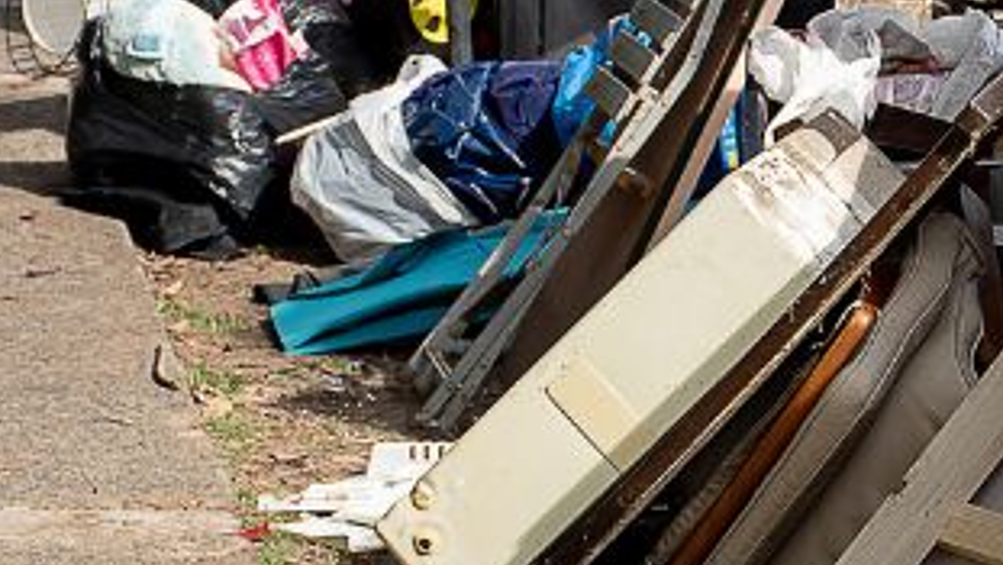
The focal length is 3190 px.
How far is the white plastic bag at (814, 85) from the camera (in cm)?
560.9
